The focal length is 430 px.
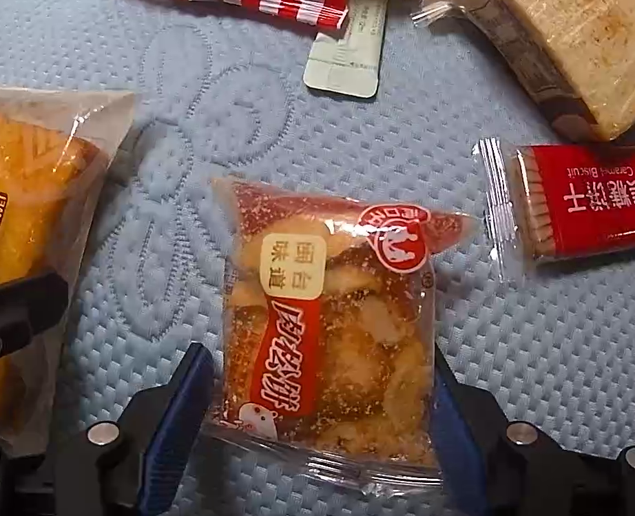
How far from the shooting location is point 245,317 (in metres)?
0.10

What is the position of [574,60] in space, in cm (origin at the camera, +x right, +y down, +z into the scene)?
(7.1, -5.3, 9.1)

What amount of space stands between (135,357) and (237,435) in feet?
0.12

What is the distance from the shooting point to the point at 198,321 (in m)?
0.12

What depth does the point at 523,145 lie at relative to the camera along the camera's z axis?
113 millimetres

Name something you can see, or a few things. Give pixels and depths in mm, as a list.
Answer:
- wrapped brown bread loaf (573, 5): 87 mm
- red caramel biscuit pack (594, 204): 106 mm
- light blue quilted mat (551, 356): 112 mm

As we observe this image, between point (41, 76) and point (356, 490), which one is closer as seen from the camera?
point (356, 490)

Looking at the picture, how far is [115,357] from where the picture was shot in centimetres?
11.6

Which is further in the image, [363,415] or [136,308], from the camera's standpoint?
[136,308]

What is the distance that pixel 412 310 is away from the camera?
0.10 metres

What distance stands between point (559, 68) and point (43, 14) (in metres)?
0.21

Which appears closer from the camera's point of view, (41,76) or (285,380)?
(285,380)

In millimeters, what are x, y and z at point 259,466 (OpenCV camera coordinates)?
(-16, 59, 110)

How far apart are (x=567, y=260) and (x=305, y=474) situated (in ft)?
0.33

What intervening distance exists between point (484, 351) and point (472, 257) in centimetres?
2.8

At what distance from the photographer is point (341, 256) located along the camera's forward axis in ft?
0.32

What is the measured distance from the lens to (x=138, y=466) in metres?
0.07

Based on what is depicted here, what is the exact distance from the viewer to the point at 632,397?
10.7cm
